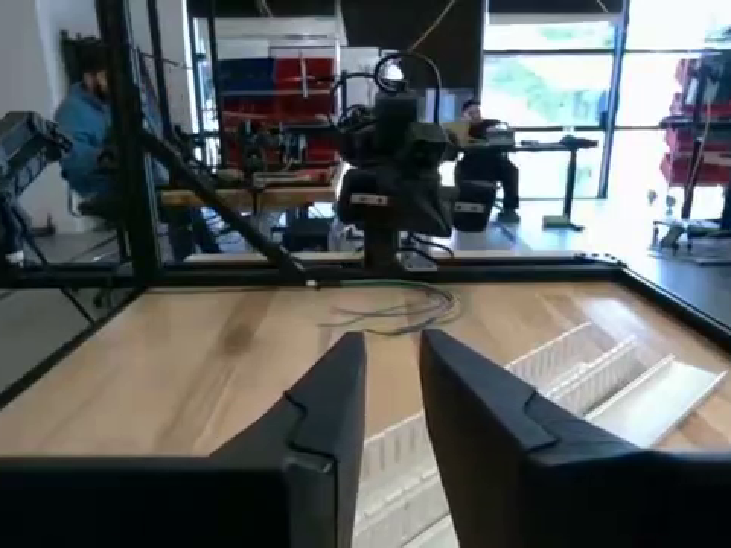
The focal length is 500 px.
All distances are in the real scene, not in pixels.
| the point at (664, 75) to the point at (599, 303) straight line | 151in. |
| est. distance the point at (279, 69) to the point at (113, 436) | 71in. |
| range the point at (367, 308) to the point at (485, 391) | 23in. |
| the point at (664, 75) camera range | 143in. |
